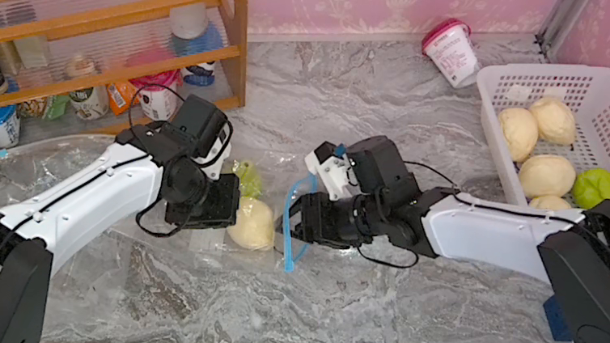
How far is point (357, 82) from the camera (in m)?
1.162
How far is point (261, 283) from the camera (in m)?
0.908
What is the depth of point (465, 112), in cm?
111.1
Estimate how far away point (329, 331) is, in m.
0.862
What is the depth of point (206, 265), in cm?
92.5
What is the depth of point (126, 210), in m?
0.604
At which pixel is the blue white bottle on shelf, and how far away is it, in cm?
(193, 32), 101.7 cm
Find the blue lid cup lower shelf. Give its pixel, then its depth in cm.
(0, 128), 98.8 cm
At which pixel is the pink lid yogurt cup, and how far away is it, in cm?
(450, 44), 112.6 cm
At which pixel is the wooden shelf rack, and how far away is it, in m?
(14, 65), 0.954 m
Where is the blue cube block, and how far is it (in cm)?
(566, 328), 50.8 cm
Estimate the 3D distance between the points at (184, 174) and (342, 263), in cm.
37.4
